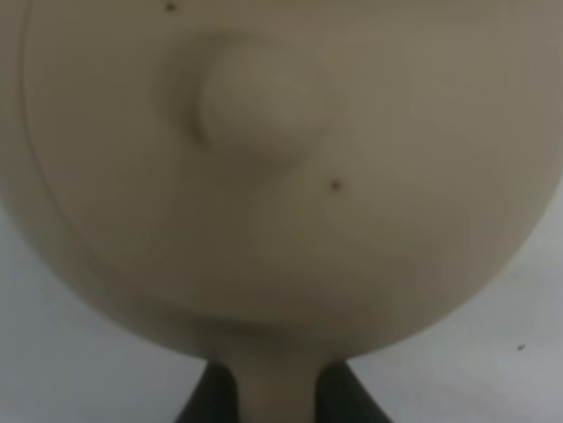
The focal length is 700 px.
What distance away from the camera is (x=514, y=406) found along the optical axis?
0.166m

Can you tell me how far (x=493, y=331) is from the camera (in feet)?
0.526

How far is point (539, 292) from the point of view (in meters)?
0.156

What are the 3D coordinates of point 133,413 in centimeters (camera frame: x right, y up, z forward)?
(-3.8, -5.1, 17.9)

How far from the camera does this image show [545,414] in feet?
0.542

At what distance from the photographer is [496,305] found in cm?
15.8

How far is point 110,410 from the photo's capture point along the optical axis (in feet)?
0.591

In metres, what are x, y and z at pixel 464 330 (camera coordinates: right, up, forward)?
(0.041, -0.027, 0.161)

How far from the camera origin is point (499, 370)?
6.43 inches

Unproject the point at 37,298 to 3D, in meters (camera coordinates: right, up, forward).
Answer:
(-0.060, -0.021, 0.172)

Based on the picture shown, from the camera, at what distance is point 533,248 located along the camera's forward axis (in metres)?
0.148

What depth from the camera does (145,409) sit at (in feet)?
0.582
